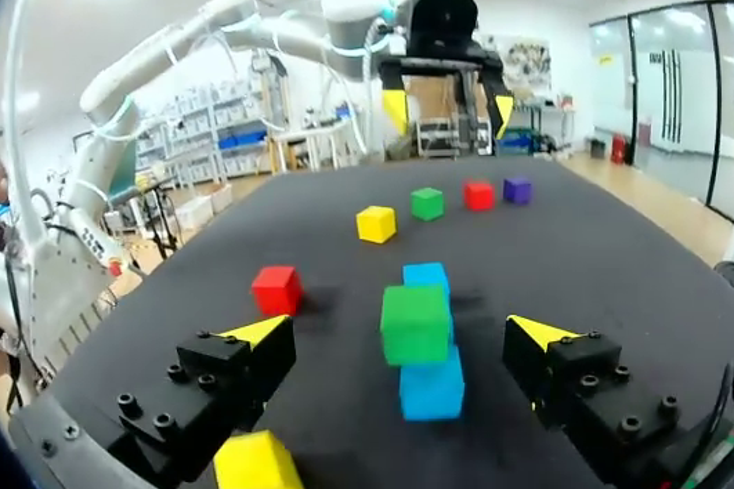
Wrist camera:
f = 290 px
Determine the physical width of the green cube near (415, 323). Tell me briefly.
Something like 31 millimeters.
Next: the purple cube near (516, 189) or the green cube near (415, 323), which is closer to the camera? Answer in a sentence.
Pretty sure it's the green cube.
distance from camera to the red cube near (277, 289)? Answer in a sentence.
That's 200 millimeters.
